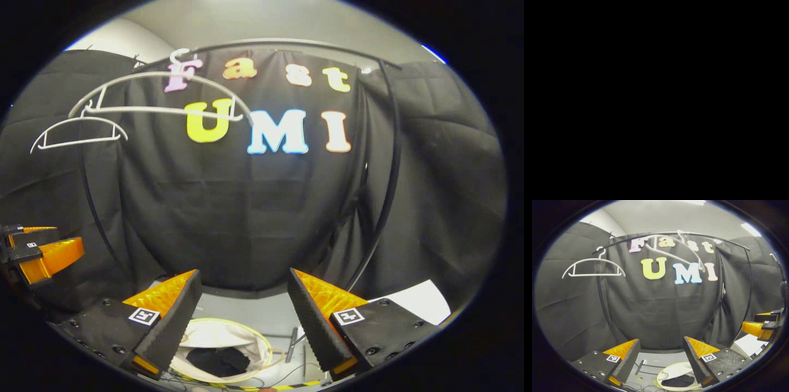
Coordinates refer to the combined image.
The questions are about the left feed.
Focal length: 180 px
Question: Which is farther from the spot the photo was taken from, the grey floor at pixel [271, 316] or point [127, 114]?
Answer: The grey floor at pixel [271, 316].

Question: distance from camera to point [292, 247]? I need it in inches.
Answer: I'd estimate 41.5 inches.

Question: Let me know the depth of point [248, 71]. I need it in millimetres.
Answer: Close to 915 millimetres.

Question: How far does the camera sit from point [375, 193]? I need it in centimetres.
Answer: 87.1 centimetres, roughly.

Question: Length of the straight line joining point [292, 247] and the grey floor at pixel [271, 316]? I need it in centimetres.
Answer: My estimate is 60.2 centimetres.

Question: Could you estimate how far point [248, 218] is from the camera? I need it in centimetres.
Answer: 100.2 centimetres or so.

